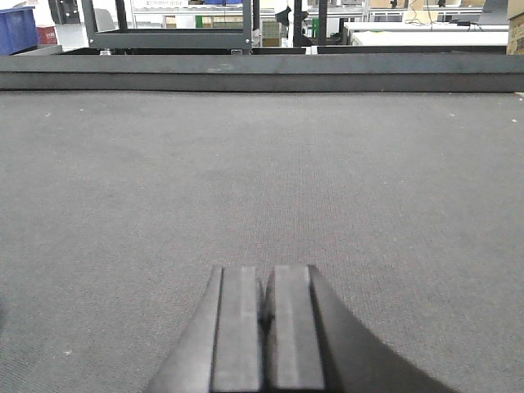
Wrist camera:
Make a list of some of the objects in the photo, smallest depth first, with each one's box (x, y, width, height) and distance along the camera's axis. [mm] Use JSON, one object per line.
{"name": "black metal frame", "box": [0, 53, 524, 40], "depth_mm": 894}
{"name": "cardboard box", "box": [507, 12, 17, 43], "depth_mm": 925}
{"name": "blue plastic bin", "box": [0, 7, 38, 48], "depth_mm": 1590}

